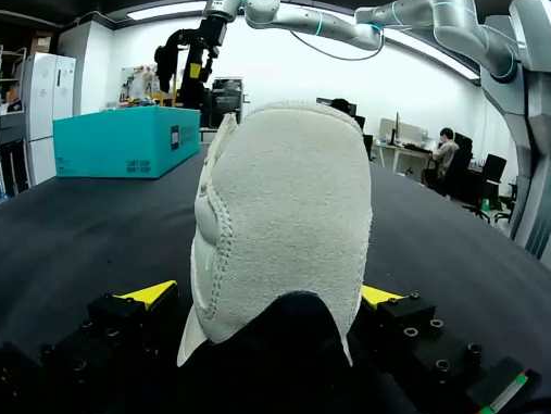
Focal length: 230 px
distance from camera to pixel <172, 84>?
Answer: approx. 2.06 m
distance from camera to pixel <82, 96>?
Answer: approx. 2.05 m
distance from camera to pixel <268, 53>?
Answer: approx. 2.65 m
distance from camera to pixel <387, 55>?
Answer: approx. 2.73 m
distance from camera to pixel <407, 52>?
Answer: approx. 2.70 m
distance from camera to pixel <311, 92>?
Answer: approx. 2.90 m
i need the depth for pixel <78, 306>
Answer: approx. 0.10 m
Please determine how far apart pixel <78, 306> and pixel <311, 92> are.
Answer: approx. 3.31 m
